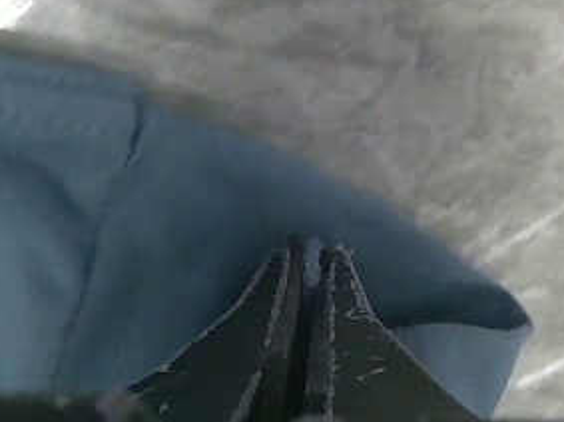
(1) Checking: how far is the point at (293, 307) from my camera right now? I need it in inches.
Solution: 4.4 inches
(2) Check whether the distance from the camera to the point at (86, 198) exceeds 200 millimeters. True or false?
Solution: false
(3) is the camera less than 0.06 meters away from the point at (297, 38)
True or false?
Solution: false
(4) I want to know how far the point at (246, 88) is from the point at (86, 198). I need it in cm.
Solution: 3.7 centimeters
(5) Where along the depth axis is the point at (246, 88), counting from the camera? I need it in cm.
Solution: 13.8 centimeters
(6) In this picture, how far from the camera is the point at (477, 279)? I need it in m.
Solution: 0.171 meters
